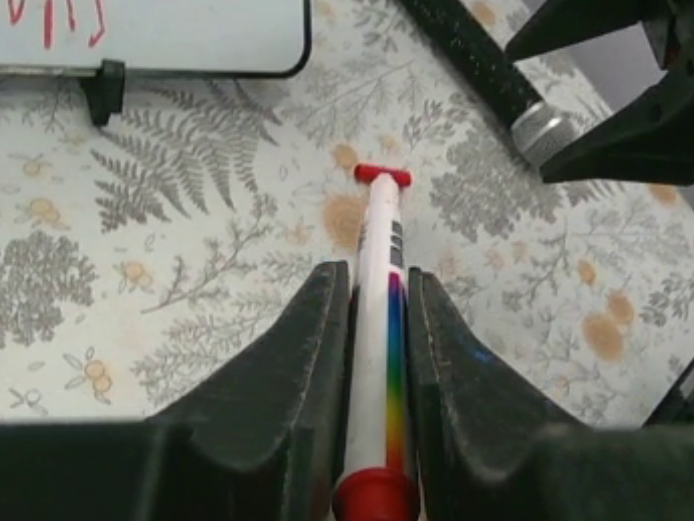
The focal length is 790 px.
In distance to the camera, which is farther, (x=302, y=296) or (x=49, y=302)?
(x=49, y=302)

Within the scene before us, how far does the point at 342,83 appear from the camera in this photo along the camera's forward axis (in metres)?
0.593

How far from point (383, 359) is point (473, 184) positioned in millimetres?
509

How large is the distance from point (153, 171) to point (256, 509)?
448mm

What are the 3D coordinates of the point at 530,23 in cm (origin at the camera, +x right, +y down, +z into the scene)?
(10.3, -13.3, 42.8)

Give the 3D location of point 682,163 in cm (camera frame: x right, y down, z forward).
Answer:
(16.7, -4.8, 38.0)

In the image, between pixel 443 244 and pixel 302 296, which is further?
pixel 443 244

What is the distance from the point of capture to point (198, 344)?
439 mm

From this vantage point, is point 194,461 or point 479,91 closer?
point 194,461

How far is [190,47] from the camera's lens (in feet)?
1.583

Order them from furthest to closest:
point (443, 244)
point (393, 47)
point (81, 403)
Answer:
point (393, 47) > point (443, 244) > point (81, 403)

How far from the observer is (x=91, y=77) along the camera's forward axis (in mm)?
462

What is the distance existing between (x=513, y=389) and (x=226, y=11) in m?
0.449

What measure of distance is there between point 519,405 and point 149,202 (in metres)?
0.408

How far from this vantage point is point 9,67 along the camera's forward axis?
0.428 meters

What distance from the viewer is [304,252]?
1.650 ft

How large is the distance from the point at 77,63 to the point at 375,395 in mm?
395

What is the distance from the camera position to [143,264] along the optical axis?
0.446 metres

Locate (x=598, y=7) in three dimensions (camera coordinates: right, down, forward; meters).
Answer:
(0.137, -0.137, 0.411)

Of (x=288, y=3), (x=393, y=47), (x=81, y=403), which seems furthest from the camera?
(x=393, y=47)

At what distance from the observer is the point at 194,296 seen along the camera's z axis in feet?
1.482

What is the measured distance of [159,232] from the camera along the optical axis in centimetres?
46.0

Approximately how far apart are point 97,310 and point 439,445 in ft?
1.225
